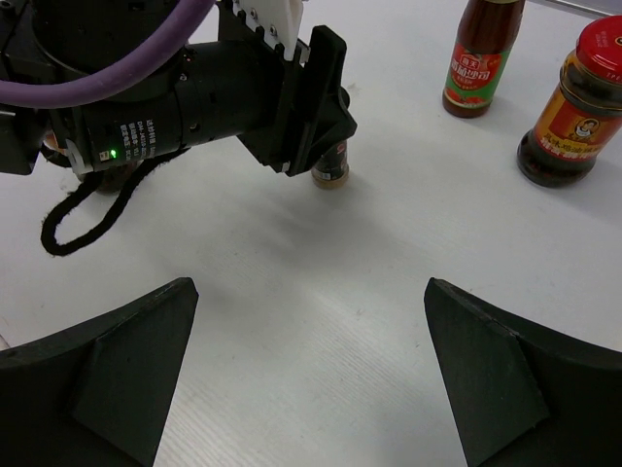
- Is the tiny shaker at pixel (330,167) less than 10 centimetres from where the fingers end?
[1] No
[2] Yes
- 1
